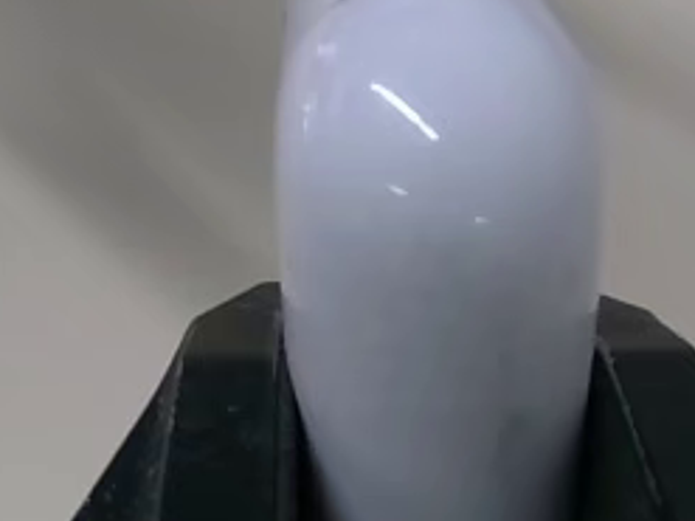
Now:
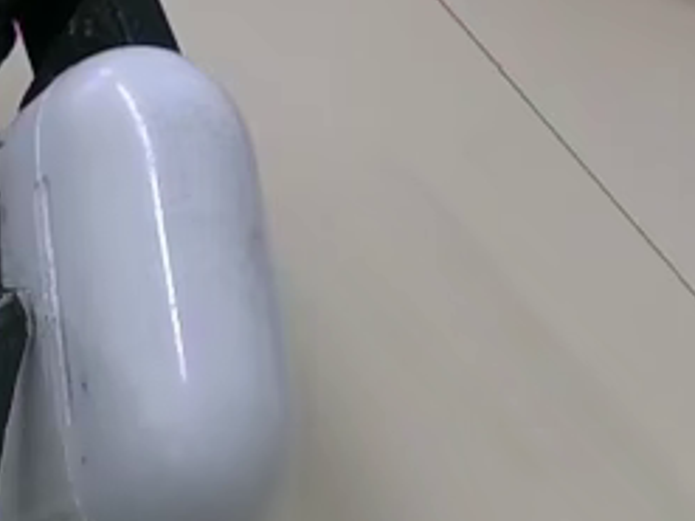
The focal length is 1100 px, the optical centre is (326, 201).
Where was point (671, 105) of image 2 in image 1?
out of view
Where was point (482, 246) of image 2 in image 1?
out of view
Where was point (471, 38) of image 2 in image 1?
out of view
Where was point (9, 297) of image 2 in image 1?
on the gripper
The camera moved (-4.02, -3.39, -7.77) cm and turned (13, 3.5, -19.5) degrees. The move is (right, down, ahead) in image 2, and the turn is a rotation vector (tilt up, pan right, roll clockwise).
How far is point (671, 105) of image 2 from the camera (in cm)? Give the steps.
Match in image 1: out of view, so can't triangulate
Depth: about 42.8 cm
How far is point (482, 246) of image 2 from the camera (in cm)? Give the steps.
Match in image 1: out of view, so can't triangulate
Depth: about 35.4 cm
